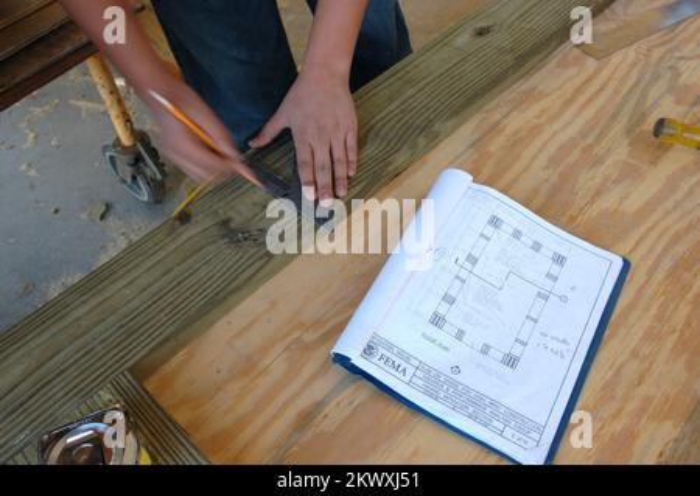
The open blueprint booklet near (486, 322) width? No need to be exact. ~10 in
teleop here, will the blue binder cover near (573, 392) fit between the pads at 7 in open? no
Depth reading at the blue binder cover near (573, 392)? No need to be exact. ~39 in
